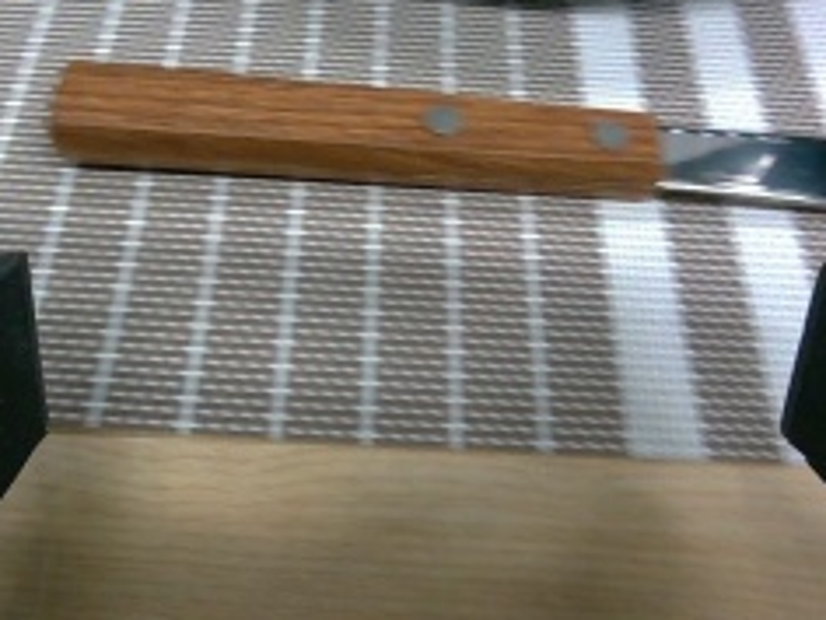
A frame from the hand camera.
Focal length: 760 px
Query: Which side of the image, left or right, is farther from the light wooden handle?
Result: right
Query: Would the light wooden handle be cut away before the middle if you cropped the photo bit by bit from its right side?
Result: no
